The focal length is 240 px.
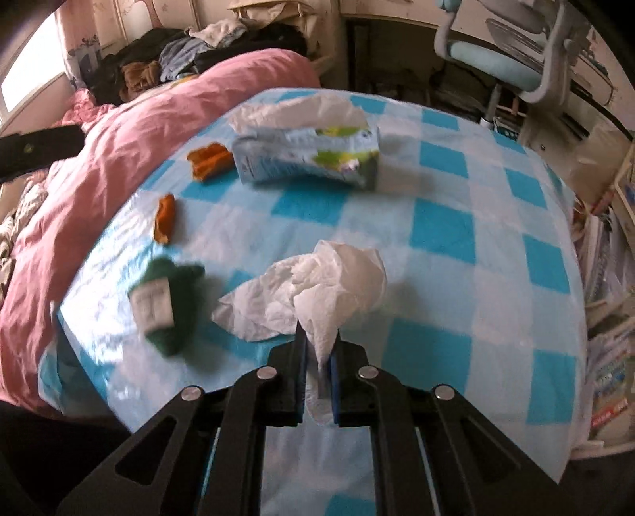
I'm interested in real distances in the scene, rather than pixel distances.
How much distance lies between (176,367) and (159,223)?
0.13 meters

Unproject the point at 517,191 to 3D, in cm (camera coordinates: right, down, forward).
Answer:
(22.3, -8.4, 19.5)

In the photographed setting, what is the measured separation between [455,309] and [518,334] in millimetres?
57

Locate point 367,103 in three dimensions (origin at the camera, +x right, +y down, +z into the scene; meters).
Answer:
(0.076, -0.247, 0.305)

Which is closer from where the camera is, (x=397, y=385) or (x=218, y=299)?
(x=397, y=385)

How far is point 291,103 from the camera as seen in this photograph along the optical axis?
0.639 feet

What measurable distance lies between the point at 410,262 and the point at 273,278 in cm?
9.4

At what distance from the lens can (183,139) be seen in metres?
0.28

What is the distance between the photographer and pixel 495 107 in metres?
0.52

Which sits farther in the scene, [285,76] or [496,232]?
[285,76]

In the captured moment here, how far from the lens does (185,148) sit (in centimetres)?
27.1

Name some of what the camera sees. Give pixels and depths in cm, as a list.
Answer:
- crumpled white tissue [318,278]: 11.5 cm

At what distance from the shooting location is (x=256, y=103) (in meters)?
0.33

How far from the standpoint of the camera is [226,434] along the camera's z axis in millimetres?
48

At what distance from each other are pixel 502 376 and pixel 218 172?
0.31 metres

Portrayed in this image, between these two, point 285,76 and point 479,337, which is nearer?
point 479,337

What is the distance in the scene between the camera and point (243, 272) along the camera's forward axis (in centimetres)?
16.7

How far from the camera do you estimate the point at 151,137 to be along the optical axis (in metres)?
0.26
